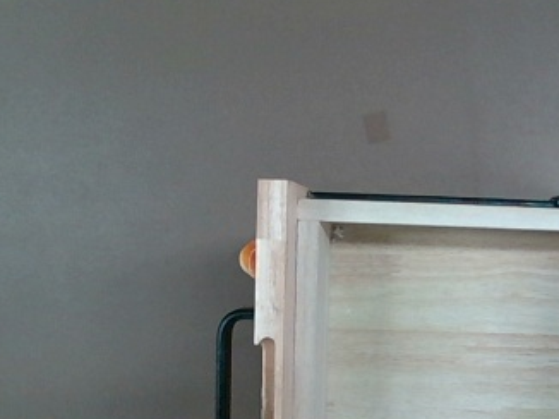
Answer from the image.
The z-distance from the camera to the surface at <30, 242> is 73.2 cm.
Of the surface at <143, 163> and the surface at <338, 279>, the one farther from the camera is the surface at <143, 163>.
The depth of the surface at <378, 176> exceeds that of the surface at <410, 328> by 21.5 cm.
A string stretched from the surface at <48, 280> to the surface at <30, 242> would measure 4.3 cm.
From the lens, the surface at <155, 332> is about 70.6 cm away.
